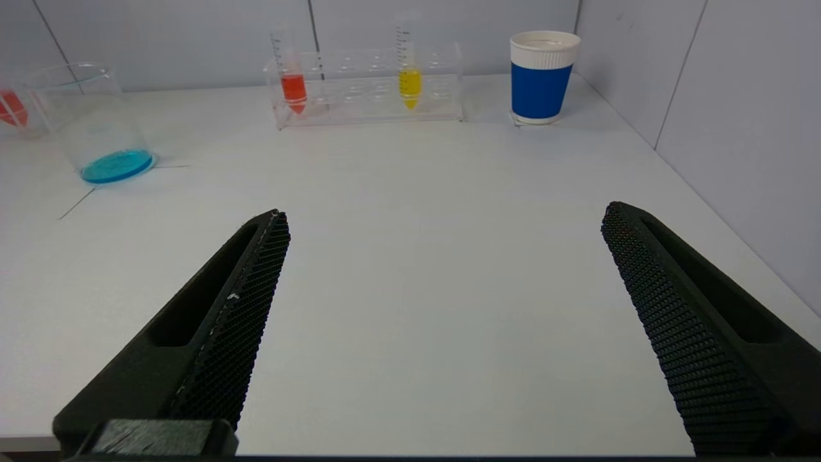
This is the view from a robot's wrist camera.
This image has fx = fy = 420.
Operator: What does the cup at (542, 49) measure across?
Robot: Roughly 6.3 centimetres.
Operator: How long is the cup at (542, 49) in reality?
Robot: Roughly 10.8 centimetres.
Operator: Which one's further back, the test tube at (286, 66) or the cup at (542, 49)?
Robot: The test tube.
